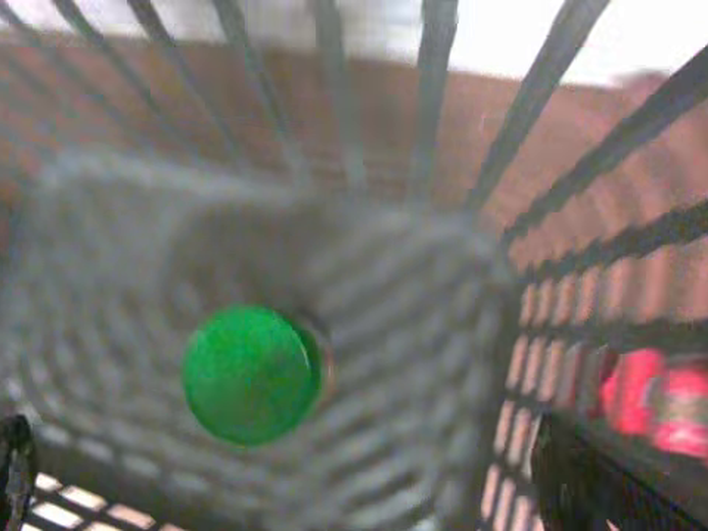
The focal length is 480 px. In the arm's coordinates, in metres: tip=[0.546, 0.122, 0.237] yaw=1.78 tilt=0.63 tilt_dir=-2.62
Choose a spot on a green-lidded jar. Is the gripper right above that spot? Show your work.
Green-lidded jar: at (257, 360)
Where the gripper would land: (362, 374)
Offset right in the image ≈ -0.043 m
Offset up in the image ≈ 0.011 m
Image right, in the arm's axes = (cos(yaw), sin(yaw)) = (cos(1.78), sin(1.78)) = (-0.208, 0.978)
Image up, in the arm's axes = (-sin(yaw), cos(yaw)) = (-0.978, -0.208)
Move = offset right × image right + offset up × image up = -0.043 × (-0.208, 0.978) + 0.011 × (-0.978, -0.208) = (-0.002, -0.044) m
Goal = tip + move = (0.546, 0.122) + (-0.002, -0.044) = (0.544, 0.078) m
Length of the move = √((-0.002)² + (-0.044)²) = 0.044 m
Lined up (within 0.02 m)? 0.044 ≥ 0.02, so no
